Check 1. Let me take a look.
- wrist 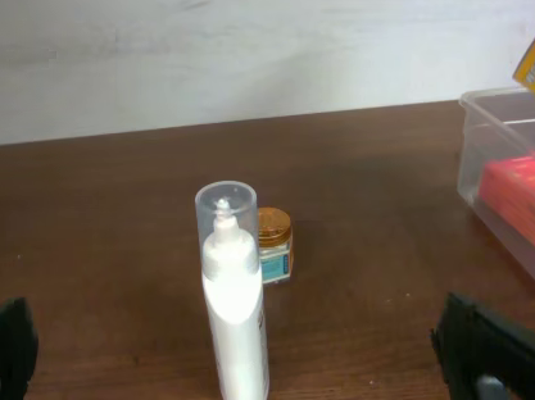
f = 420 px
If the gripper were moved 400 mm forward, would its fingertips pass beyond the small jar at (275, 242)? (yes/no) yes
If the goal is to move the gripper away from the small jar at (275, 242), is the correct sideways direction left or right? left
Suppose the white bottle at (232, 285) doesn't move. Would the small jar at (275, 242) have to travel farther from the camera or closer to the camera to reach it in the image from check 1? closer
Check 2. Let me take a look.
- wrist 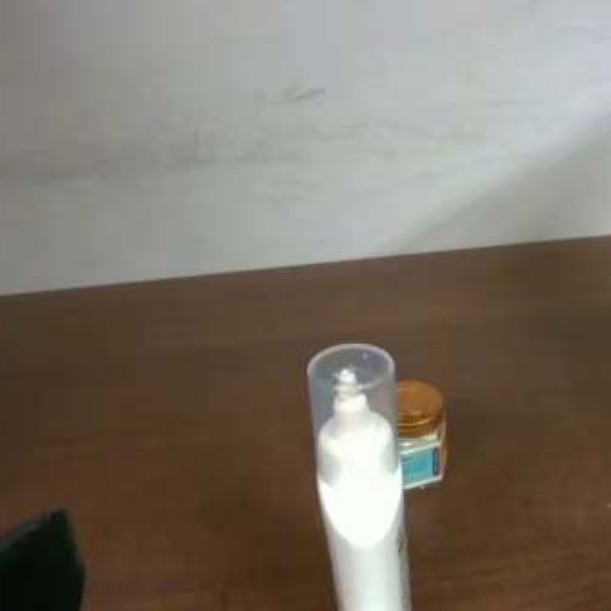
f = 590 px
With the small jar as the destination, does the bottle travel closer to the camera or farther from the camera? farther
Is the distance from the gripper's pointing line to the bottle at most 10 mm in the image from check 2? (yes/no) no
